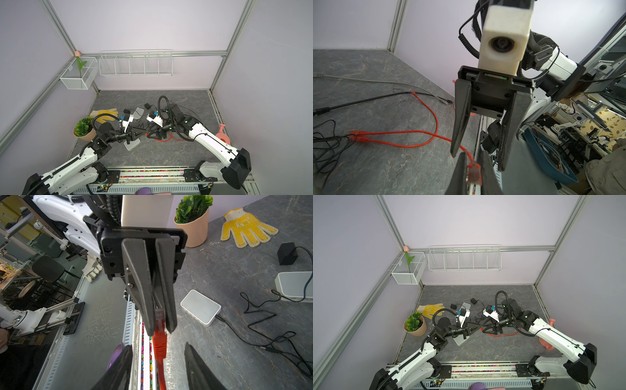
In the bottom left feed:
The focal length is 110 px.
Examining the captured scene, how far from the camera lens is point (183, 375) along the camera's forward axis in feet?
0.93

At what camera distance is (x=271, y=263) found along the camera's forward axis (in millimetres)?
337

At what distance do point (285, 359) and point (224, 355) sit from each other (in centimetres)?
11.3

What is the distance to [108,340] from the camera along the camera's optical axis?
438 mm

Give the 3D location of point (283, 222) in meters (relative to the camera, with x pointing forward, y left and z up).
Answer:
(0.390, -0.445, 0.223)

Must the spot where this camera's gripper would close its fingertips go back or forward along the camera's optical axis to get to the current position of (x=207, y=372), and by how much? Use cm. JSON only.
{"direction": "back", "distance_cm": 3.1}

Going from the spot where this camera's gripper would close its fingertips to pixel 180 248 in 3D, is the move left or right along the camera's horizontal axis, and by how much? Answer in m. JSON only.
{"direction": "right", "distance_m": 0.030}

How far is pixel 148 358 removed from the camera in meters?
0.34

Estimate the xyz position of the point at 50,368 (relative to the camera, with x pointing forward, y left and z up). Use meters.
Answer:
(0.486, 0.476, -0.330)

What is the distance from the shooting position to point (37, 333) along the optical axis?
667mm

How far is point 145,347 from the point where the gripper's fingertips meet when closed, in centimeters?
30.5

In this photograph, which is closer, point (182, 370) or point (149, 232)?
point (149, 232)

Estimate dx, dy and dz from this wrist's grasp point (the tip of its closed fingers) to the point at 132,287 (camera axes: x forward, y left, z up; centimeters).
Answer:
(3.6, 3.0, 5.2)

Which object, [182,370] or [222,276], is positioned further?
[222,276]

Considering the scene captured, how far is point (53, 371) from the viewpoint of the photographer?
0.47 metres

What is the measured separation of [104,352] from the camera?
0.41 meters

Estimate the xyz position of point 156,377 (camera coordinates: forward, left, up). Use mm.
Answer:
(312, 7, -237)

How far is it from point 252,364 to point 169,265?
304 mm

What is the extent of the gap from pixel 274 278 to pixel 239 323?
0.528ft

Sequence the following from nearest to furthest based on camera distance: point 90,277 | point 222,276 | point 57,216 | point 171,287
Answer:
point 171,287, point 57,216, point 222,276, point 90,277

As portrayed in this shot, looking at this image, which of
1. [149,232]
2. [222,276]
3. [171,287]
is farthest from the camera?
[222,276]

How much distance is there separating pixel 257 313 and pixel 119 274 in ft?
1.16

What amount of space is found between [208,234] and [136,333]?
1.683ft

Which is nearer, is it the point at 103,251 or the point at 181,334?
the point at 103,251

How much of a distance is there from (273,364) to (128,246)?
0.35 meters

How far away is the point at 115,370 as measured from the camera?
69 millimetres

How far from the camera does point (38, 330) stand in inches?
25.53
